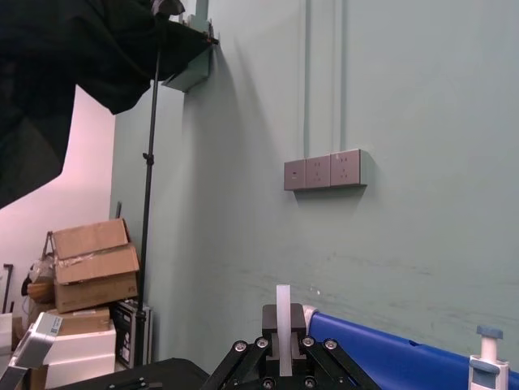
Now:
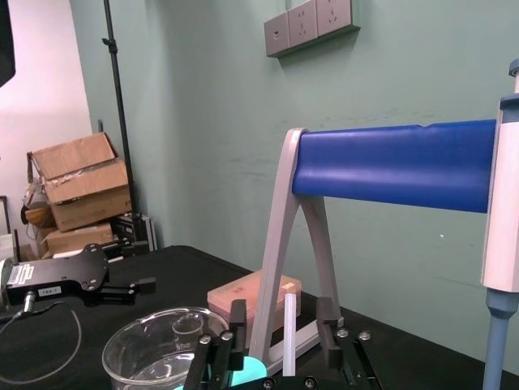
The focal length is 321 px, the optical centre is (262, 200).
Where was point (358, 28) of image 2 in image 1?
[364, 185]
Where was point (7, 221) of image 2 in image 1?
[7, 289]
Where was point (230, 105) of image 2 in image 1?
[246, 220]
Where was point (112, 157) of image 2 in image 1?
[125, 242]
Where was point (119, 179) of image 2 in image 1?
[128, 265]
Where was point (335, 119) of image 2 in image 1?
[341, 256]
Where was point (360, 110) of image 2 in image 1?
[364, 254]
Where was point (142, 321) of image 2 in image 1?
out of view
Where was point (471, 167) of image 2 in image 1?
out of view
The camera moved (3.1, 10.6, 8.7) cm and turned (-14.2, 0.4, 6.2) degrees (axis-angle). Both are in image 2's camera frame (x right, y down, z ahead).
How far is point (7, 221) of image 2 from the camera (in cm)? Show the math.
In image 1: (7, 289)
Lens distortion: small
Without the rotation = (7, 289) rotated by (14.2, -0.4, -6.2) degrees = (22, 233)
Parallax in x = 22 - 7 = 15 px
Pixels from centre = 22 - 262 = -240 px
Depth = (focal length · move right - pixels from centre · move ahead) / parallax = (321 · 3.1 - (-240) · 8.7) / 15 = (995.1 - (-2088)) / 15 = 3083.1 / 15 = 205.5 cm
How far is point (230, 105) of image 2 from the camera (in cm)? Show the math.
In image 1: (246, 220)
Lens distortion: small
Without the rotation = (246, 220) rotated by (14.2, -0.4, -6.2) degrees = (241, 142)
Parallax in y = 142 - 105 = 37 px
Pixels from centre = 142 - 200 = -58 px
Depth = (focal length · move down - pixels from centre · move ahead) / parallax = (321 · 10.6 - (-58) · 8.7) / 37 = (3402.6 - (-504.6)) / 37 = 3907.2 / 37 = 105.6 cm
